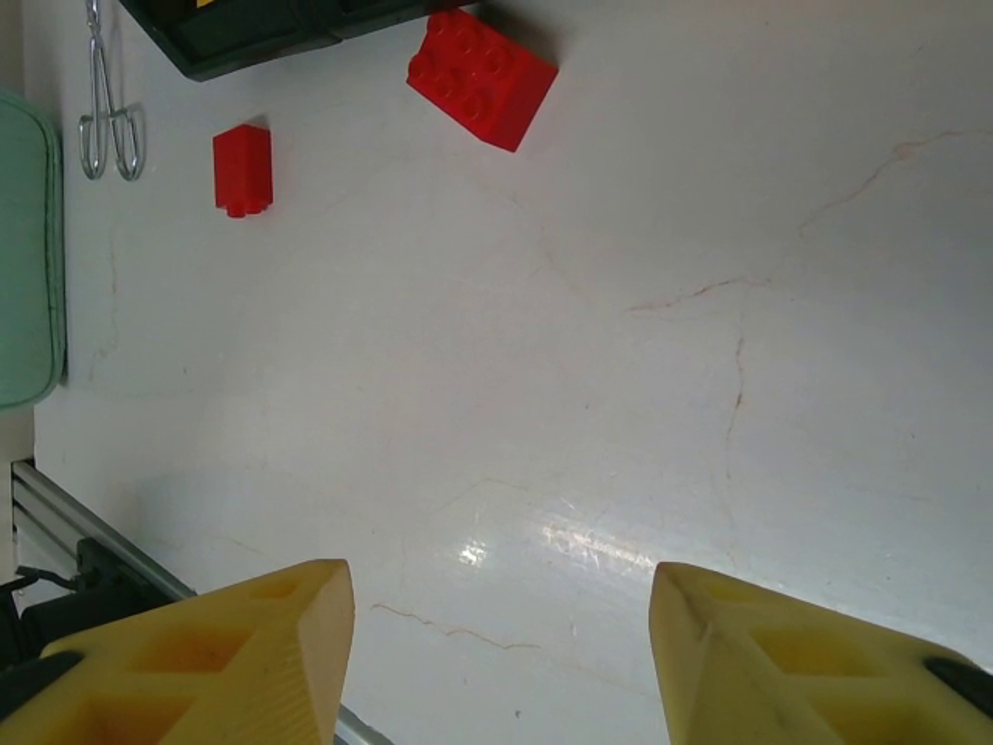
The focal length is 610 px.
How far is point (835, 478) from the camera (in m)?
0.165
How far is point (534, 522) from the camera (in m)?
0.229
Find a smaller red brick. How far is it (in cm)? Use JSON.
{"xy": [241, 168], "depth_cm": 31.3}
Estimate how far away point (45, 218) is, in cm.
50.2
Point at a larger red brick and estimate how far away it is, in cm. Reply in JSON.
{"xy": [481, 78], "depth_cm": 20.7}
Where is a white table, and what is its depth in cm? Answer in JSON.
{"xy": [653, 357], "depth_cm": 19.5}
